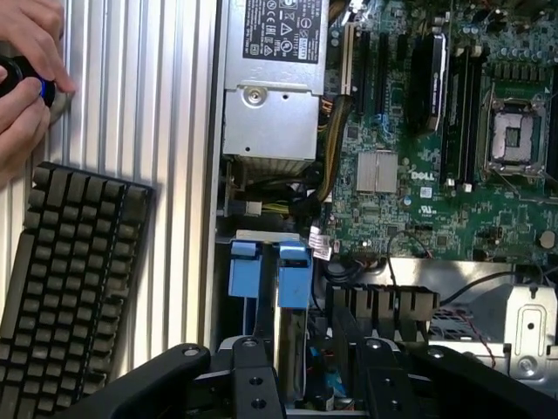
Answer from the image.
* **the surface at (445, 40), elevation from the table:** 83 millimeters
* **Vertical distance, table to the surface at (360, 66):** 20 millimeters
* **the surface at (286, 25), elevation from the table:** 168 millimeters
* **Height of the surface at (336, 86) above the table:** 19 millimeters
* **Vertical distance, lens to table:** 400 millimeters
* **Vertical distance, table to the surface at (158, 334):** 0 millimeters
